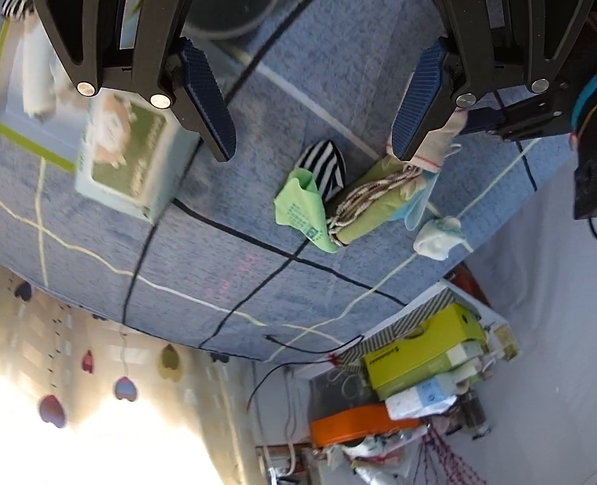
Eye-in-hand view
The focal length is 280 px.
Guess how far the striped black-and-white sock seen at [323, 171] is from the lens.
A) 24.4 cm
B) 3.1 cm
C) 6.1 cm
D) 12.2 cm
A) 24.4 cm
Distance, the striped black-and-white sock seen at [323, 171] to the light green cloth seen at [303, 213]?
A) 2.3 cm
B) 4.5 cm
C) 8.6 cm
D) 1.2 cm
B) 4.5 cm
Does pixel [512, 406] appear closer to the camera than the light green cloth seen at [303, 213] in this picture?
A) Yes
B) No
B) No
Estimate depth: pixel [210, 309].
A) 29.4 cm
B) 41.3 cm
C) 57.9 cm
B) 41.3 cm
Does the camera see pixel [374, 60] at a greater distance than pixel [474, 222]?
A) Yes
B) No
B) No
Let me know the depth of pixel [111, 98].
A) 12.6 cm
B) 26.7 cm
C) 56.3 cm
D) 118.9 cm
A) 12.6 cm
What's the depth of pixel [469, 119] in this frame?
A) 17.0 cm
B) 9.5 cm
A) 17.0 cm
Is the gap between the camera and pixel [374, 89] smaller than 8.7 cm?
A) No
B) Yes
A) No
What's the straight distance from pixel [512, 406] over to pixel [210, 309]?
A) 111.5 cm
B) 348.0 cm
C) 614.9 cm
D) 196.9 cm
A) 111.5 cm
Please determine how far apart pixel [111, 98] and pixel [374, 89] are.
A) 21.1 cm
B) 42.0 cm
A) 21.1 cm
